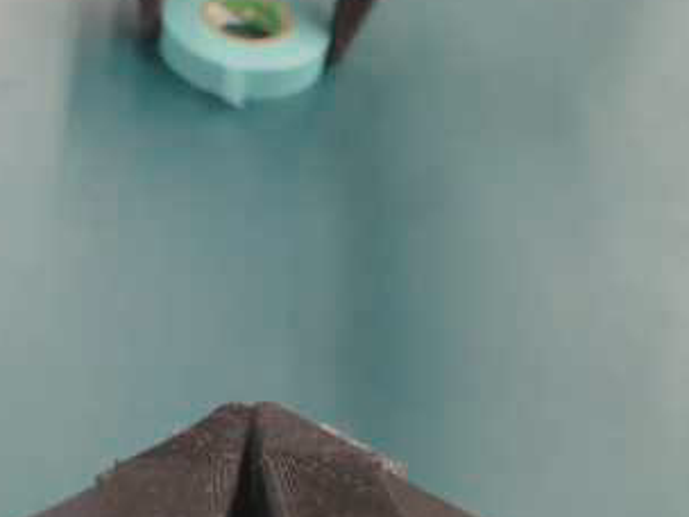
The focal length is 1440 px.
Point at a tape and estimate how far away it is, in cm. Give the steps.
Pixel: (243, 39)
Endpoints: (162, 38), (327, 38)
Size in the image = 327 − 162 = 165 px
Physical size ≈ 5.3 cm
Depth = focal length × physical size ÷ size in the image = 1440 × 5.3 ÷ 165 = 46.3 cm
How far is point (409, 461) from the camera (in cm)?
35.9
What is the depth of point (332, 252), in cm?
40.5
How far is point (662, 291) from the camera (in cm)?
41.4
